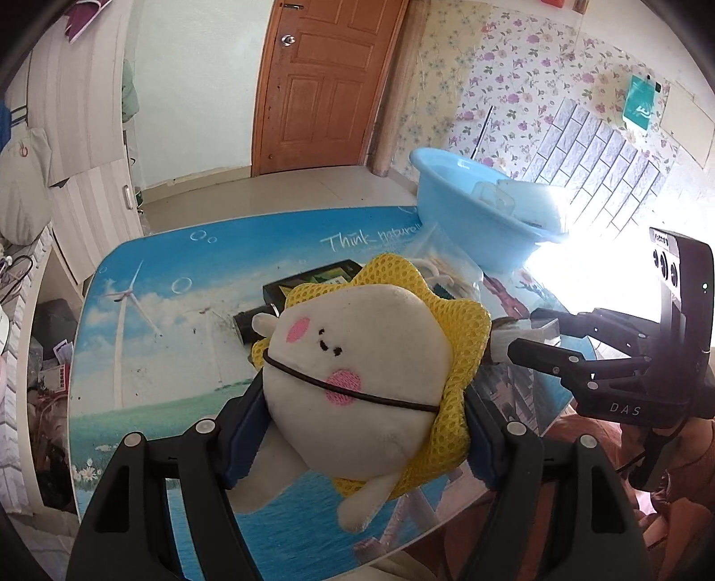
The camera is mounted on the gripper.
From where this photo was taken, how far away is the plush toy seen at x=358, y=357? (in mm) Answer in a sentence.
From the viewpoint of this photo, the plush toy seen at x=358, y=357 is 89 mm away.
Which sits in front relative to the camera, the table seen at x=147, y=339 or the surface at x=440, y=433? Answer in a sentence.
Looking at the table seen at x=147, y=339 and the surface at x=440, y=433, what sits nearer the lens is the surface at x=440, y=433.
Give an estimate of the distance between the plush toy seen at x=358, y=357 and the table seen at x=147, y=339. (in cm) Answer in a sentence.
Going straight from the plush toy seen at x=358, y=357 to the table seen at x=147, y=339 covers 18.9 cm.
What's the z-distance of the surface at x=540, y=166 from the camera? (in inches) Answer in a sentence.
Along the camera's viewing axis, the surface at x=540, y=166 is 41.2 in out.
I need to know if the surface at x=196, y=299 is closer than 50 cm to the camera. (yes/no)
yes
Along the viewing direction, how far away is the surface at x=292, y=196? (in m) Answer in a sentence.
Seen from the camera, the surface at x=292, y=196 lies at a depth of 1.418 m.
